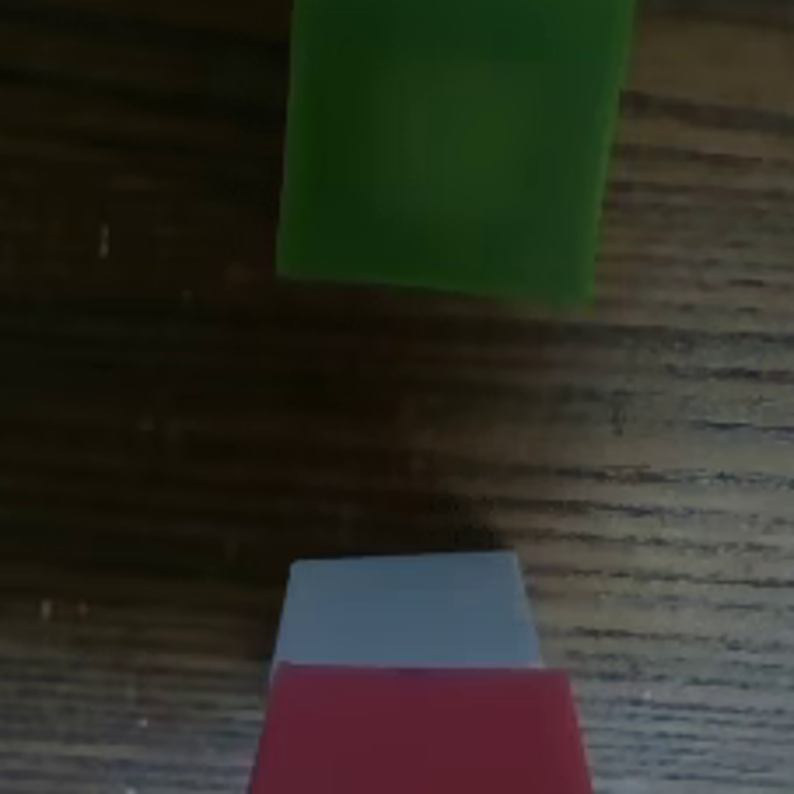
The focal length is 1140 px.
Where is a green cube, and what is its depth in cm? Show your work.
Pixel: (452, 110)
Opposite edges: (287, 101), (614, 133)
Size in the image = sqrt((614 - 287)^2 + (133 - 101)^2) = 329 px
Physical size ≈ 2.6 cm
Distance from the camera = focal length * physical size / size in the image = 1140 * 2.6 / 329 = 9.0 cm
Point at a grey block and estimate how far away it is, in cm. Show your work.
Pixel: (407, 610)
Opposite edges: (280, 614), (524, 608)
Size in the image = sqrt((524 - 280)^2 + (614 - 608)^2) = 244 px
Physical size ≈ 2.5 cm
Distance from the camera = focal length * physical size / size in the image = 1140 * 2.5 / 244 = 11.7 cm
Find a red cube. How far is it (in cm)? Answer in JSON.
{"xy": [417, 788], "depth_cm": 8.5}
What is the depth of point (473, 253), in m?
0.092
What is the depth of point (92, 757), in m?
0.137
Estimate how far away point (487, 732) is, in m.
0.092
